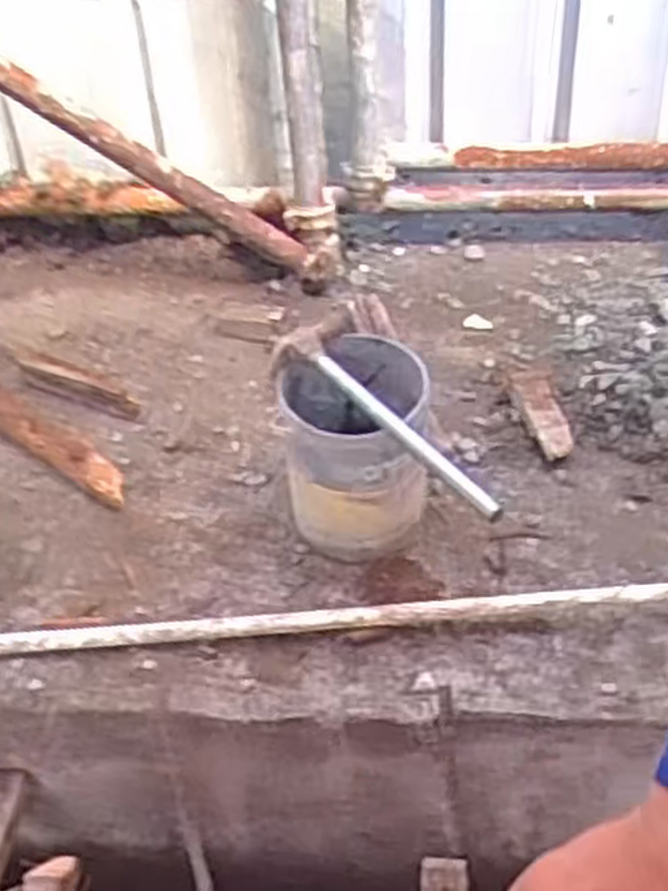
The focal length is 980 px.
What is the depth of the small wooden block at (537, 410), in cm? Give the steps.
Edge pixels: (519, 370), (563, 460)
Real span ≈ 14.3 cm
Apparent span = √((563 − 519)² + (460 − 370)²) = 100 px
Distance = focal length × real span ÷ apparent span = 980 × 14.3 ÷ 100 = 140.1 cm
